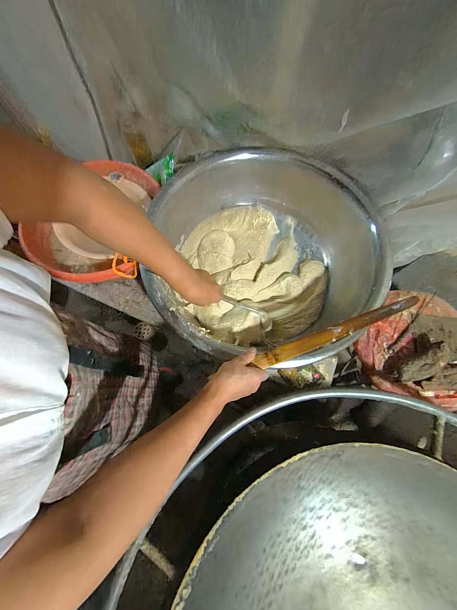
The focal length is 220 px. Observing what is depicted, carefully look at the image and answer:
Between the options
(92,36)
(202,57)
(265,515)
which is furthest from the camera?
(92,36)

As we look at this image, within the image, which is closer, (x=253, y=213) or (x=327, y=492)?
(x=327, y=492)

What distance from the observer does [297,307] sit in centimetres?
63.6

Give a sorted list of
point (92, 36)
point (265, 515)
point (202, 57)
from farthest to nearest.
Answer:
1. point (92, 36)
2. point (202, 57)
3. point (265, 515)

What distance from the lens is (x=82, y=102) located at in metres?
0.717

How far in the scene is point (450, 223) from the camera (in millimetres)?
483

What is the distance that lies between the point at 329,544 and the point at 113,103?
114.8cm

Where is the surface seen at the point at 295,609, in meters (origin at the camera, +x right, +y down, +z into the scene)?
(0.095, 0.428, 0.312)

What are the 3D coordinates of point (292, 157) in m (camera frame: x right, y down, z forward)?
(0.185, -0.425, 0.636)

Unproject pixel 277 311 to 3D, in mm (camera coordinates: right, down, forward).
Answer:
(143, 18, 637)

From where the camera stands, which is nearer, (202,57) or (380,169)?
(202,57)

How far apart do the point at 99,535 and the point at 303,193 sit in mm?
824

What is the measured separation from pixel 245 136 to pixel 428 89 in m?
0.411

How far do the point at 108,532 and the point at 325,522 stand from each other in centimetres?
31.6

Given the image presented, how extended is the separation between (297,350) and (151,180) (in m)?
0.626

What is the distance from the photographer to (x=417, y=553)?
0.335 metres

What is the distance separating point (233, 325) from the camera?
0.560 m

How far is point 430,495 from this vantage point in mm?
362

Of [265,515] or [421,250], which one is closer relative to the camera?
[265,515]

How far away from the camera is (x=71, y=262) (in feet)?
2.074

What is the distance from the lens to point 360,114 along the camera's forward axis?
515 mm

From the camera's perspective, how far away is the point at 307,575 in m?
0.321

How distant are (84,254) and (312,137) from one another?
2.240ft
